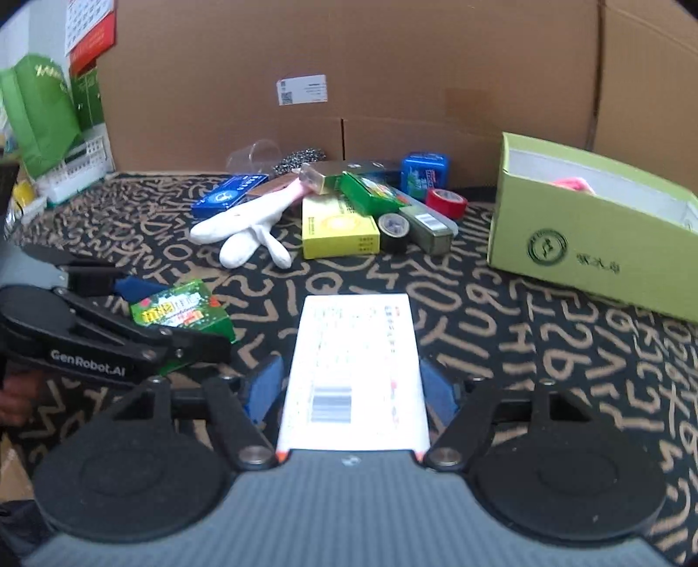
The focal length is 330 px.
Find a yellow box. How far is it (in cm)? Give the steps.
Location: (333, 229)
Edge pixels: (302, 227), (374, 221)
Apparent size = √((374 - 302)² + (227 - 221)²) = 72 px
Actual size ≈ 6.4 cm
Depth = focal length × actual size / apparent size = 330 × 6.4 / 72 = 29.3 cm
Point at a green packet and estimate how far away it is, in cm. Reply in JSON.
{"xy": [187, 305], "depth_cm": 19.7}
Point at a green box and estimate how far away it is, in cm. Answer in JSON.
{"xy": [573, 247], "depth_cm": 21.0}
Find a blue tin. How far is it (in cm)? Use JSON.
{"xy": [425, 172], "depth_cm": 35.6}
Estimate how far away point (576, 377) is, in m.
0.161
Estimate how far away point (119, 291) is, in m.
0.188
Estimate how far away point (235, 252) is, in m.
0.267
